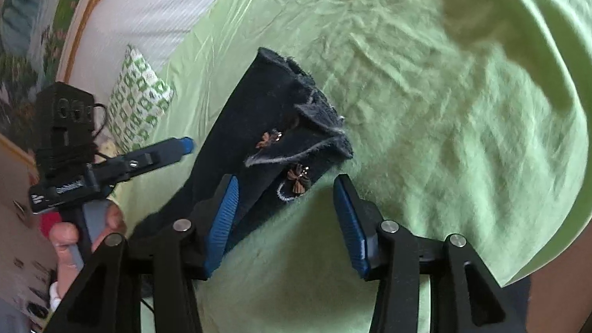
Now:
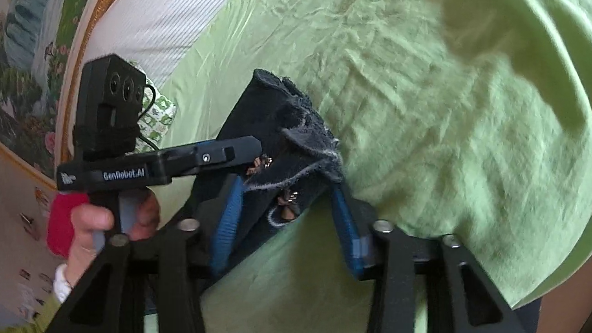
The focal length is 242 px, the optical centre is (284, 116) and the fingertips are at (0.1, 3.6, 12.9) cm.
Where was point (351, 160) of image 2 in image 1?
[357, 134]
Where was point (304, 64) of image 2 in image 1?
[308, 48]
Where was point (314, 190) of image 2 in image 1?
[322, 163]
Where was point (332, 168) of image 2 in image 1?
[342, 144]
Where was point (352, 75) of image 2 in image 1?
[357, 57]
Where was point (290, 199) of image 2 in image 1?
[302, 174]
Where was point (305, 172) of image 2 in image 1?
[316, 148]
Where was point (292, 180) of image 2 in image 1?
[303, 154]
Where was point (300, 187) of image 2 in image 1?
[310, 162]
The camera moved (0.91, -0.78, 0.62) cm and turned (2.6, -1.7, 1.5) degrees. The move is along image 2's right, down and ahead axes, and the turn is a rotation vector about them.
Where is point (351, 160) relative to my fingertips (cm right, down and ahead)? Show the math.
Match in image 1: (357, 134)
Lens distortion: small
Corrected for the turn = (357, 134) rotated by (-2.6, 1.7, -1.5) degrees = (366, 143)
Shift in y = 143 - 160 = -17 px
Pixels from centre = 143 - 116 = 27 px
Depth = (focal length · move down - pixels from centre · move ahead) / shift = (242 · (-0.78) - 27 · 0.62) / (-17) = (-188.76 - 16.74) / (-17) = -205.5 / (-17) = 12.1 cm
Right of the camera ≈ 3.5 cm
Down from the camera ≈ 2.3 cm
From the fingertips = (right, down, depth) - fingertips = (3.5, 2.3, 12.1) - (0.1, 3.6, 12.9) = (3.4, -1.3, -0.8) cm
Is that point where the fingertips would close? maybe
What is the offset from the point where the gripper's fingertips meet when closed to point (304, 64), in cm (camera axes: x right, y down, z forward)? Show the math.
Match in image 1: (308, 48)
Lens distortion: small
Corrected for the turn = (308, 48) rotated by (-2.6, 1.7, -1.5) degrees = (313, 59)
Shift in x = 313 - 304 = 9 px, too small to triangulate
Estimated depth ≈ 21.1 cm
Right of the camera = (x - centre x) · depth / focal length = (304 - 284) · 21.1 / 242 = 1.7 cm
Down from the camera = (y - centre y) · depth / focal length = (64 - 116) · 21.1 / 242 = -4.5 cm
From the fingertips = (right, down, depth) - fingertips = (1.7, -4.5, 21.1) - (0.1, 3.6, 12.9) = (1.6, -8.1, 8.2) cm
Is that point where the fingertips would close? no
